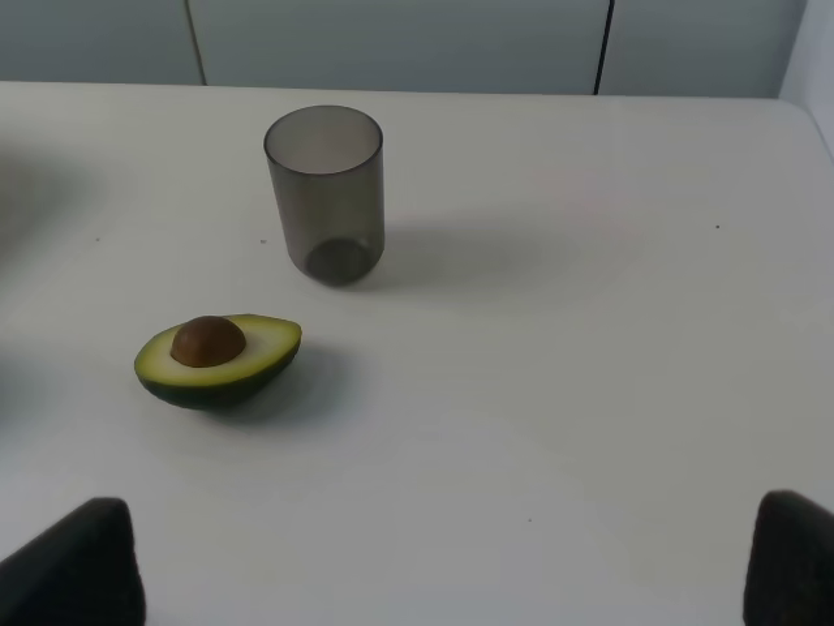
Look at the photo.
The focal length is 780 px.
The cup lies at roughly 443 millimeters from the camera.
To fit around the cup, the fingers should spread 65 millimeters.
The length of the cup is about 110 millimeters.
